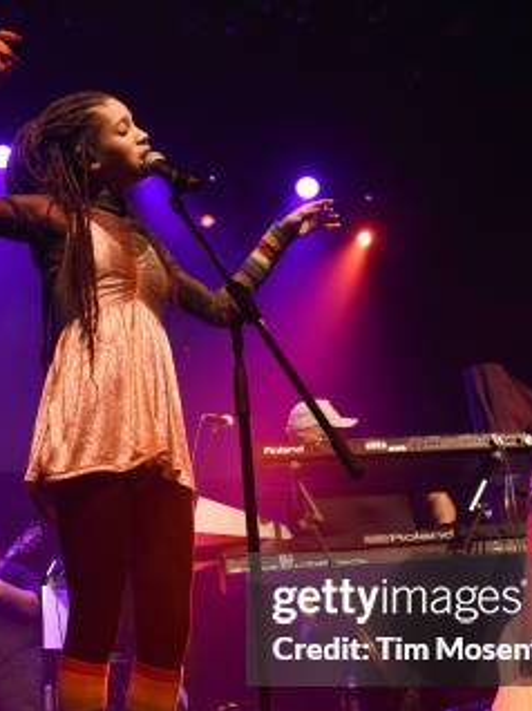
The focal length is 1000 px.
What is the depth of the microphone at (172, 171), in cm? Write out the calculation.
Opposite edges: (146, 155), (201, 188)
True size across the view ≈ 14.7 cm
Size in pixels = √((201 - 146)² + (188 - 155)²) = 64 px
Depth = focal length × true size / size in pixels = 1000 × 14.7 / 64 = 229.7 cm
